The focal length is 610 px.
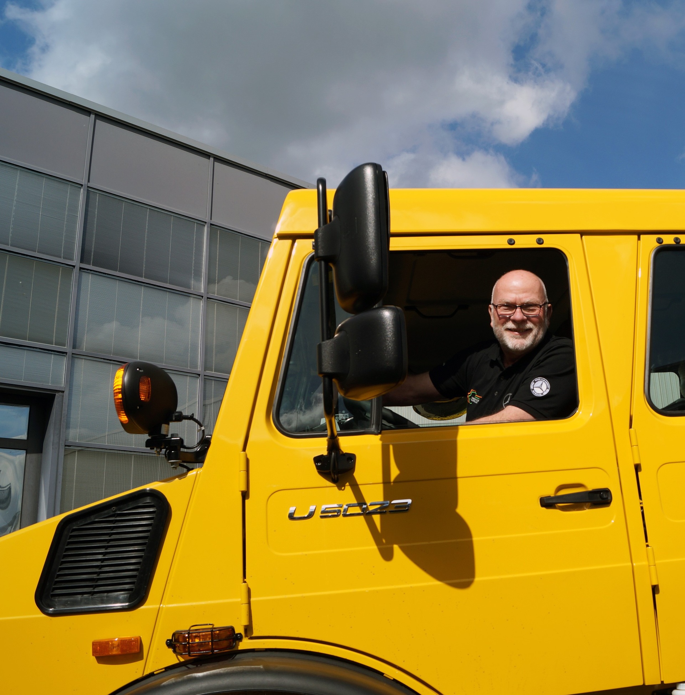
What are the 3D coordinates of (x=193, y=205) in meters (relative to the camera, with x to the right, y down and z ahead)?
(-2.89, -2.76, 11.90)

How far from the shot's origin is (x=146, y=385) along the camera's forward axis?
2.04 meters

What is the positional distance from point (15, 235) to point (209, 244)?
3.44m

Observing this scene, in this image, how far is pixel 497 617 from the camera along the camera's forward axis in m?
1.78

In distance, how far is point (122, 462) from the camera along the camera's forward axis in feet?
33.1

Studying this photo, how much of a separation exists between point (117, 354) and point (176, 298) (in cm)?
162

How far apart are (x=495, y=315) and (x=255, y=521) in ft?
3.78

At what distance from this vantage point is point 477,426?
1.96 metres

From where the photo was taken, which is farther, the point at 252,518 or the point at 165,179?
the point at 165,179

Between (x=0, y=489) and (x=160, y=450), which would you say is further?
(x=0, y=489)

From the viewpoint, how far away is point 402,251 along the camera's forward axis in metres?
2.14

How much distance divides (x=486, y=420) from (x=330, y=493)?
1.93 feet

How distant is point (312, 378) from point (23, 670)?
1166mm

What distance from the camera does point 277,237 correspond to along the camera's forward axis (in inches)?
82.7

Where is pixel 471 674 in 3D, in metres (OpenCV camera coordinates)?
(0.37, 0.94, 1.75)

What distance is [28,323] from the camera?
968 cm

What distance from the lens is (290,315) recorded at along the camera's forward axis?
2.04m

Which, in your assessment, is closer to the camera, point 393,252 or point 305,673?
point 305,673

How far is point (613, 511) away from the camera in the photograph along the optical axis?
1.86 metres

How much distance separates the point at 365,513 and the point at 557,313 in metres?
1.03

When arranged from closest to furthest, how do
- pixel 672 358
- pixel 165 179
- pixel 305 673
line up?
pixel 305 673 < pixel 672 358 < pixel 165 179

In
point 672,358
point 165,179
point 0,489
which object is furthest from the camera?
point 165,179

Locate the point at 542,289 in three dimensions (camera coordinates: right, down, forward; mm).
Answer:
(724, -209, 2217)
